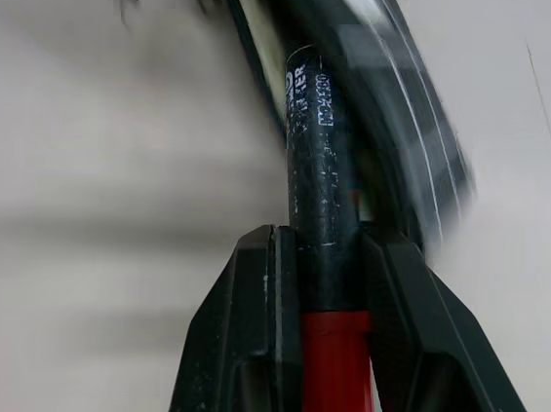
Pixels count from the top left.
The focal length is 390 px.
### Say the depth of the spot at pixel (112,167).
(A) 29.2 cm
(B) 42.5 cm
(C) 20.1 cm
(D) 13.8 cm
D

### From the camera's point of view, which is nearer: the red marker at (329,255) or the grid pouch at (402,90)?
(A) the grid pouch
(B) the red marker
B

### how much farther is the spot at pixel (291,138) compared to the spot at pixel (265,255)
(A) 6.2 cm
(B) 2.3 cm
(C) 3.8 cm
B

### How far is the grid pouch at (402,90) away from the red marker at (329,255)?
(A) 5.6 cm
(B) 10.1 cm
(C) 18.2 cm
A

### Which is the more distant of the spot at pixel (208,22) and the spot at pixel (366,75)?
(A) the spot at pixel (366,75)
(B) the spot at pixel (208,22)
B

